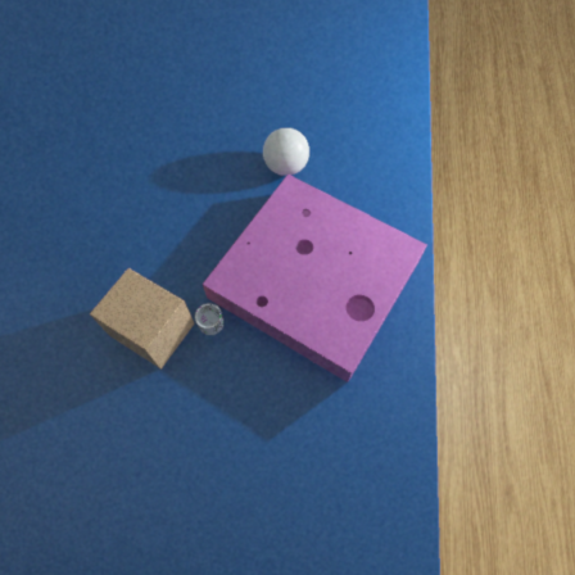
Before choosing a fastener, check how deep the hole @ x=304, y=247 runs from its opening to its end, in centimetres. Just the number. 1.4
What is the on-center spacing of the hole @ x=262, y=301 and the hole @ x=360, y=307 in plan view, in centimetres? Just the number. 12.0
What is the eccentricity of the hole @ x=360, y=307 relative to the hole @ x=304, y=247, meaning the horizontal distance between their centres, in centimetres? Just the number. 10.8
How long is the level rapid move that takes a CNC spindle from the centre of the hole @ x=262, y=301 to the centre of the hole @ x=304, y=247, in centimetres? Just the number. 9.3
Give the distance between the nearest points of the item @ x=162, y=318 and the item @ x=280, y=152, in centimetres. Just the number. 24.4
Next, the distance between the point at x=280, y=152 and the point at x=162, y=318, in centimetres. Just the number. 28.7
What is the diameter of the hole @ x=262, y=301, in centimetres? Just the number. 1.5
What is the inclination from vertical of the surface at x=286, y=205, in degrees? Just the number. 90
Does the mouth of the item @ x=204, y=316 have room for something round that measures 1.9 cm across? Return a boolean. true
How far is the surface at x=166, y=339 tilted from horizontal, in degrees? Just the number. 90
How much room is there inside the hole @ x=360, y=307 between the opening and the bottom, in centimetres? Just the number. 1.2
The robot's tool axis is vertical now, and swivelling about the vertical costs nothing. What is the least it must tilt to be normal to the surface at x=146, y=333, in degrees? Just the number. 1
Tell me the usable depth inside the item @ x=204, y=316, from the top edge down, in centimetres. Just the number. 2.0
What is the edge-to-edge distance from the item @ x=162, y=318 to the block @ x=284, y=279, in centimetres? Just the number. 3.8
